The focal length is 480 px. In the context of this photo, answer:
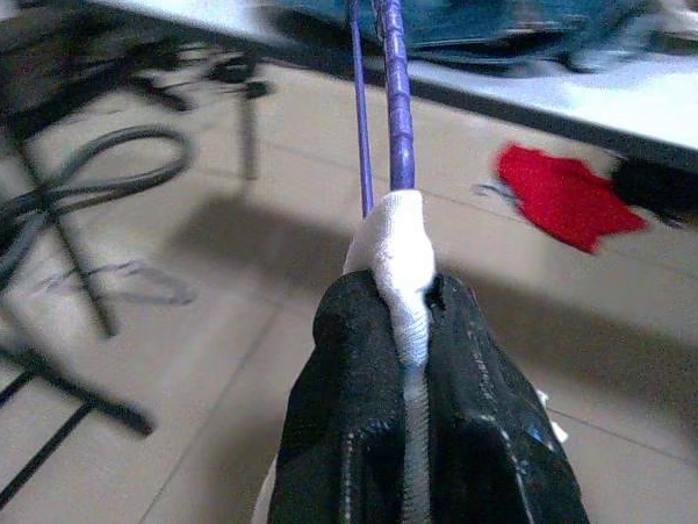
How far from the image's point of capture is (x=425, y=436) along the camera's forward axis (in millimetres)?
66

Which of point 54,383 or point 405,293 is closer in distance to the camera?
point 405,293

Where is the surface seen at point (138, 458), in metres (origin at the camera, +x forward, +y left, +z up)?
(0.835, 0.369, -0.345)

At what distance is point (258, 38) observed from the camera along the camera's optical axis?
338 mm

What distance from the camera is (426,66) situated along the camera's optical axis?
1.105ft

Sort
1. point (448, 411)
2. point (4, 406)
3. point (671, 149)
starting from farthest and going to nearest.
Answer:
point (4, 406) → point (671, 149) → point (448, 411)

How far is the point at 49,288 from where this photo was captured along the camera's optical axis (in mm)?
1037

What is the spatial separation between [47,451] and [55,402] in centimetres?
8.8

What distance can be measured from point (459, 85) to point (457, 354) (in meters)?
0.296

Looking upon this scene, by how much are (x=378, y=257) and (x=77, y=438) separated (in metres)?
0.960

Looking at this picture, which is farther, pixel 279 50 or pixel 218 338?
pixel 218 338

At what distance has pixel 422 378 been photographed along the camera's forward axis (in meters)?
0.069

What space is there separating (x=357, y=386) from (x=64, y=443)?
3.186ft

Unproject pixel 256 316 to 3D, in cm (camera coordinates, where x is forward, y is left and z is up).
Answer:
(104.2, 20.3, -12.0)

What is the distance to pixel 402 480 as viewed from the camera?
0.064 meters

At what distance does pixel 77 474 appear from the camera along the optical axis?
0.811m

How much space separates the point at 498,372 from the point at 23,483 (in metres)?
0.985

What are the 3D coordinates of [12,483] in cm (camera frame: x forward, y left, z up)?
(79.1, 55.4, -36.5)

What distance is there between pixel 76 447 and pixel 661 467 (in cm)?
107.9

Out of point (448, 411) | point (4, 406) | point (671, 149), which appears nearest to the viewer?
point (448, 411)

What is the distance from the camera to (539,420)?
62mm

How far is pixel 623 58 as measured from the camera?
363 millimetres

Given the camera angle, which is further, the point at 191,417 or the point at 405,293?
the point at 191,417
